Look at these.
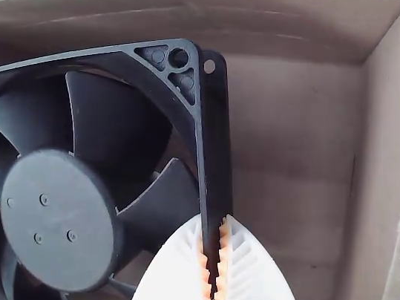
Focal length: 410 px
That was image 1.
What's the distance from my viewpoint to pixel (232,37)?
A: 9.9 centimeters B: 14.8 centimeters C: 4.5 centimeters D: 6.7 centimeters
B
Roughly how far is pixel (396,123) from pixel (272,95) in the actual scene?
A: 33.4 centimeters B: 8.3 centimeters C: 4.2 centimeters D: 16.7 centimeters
B
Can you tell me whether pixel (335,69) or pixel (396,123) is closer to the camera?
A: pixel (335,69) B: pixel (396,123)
B
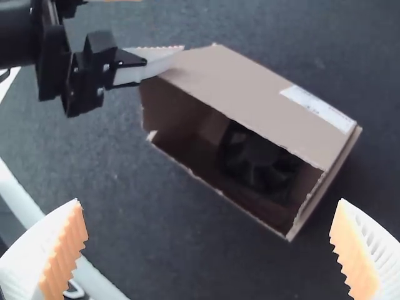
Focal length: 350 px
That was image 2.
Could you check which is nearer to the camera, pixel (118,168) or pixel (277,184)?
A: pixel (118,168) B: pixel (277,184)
B
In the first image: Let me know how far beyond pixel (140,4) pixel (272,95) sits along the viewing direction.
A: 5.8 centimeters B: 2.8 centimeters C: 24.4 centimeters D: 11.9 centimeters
A
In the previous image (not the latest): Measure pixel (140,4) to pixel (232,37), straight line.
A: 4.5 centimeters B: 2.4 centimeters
A
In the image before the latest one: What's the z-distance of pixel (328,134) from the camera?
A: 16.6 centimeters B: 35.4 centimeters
A
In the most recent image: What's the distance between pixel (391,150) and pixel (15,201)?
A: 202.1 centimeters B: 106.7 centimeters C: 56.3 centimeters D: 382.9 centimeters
C
